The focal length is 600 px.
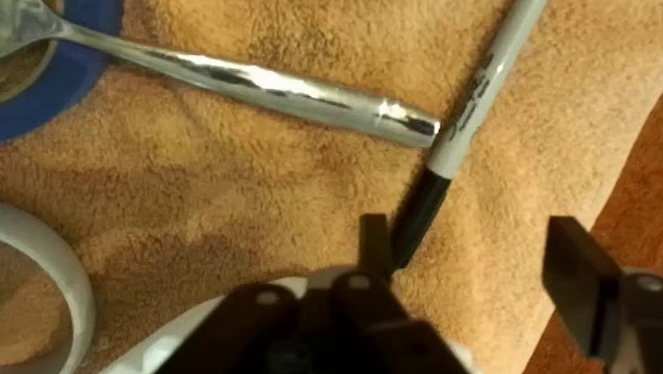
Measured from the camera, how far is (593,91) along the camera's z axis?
248mm

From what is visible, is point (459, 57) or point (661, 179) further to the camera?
point (661, 179)

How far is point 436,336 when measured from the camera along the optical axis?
0.10m

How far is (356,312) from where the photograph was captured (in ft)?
0.37

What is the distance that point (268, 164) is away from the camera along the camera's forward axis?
0.25 metres

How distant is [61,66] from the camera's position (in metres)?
0.21

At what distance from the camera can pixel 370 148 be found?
9.78 inches

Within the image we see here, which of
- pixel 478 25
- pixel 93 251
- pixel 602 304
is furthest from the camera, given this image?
pixel 93 251

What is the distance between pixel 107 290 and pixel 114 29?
116mm

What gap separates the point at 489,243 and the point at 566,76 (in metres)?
0.08

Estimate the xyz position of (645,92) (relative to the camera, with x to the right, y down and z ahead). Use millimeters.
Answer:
(133, -40, 249)

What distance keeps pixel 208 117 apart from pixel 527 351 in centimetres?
18.9

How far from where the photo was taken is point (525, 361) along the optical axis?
0.967 feet

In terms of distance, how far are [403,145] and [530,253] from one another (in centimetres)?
8.4

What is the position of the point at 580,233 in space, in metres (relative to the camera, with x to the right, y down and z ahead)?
(0.063, 0.012, 0.148)

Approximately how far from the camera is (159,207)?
0.837 feet

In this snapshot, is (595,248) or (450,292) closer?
(595,248)
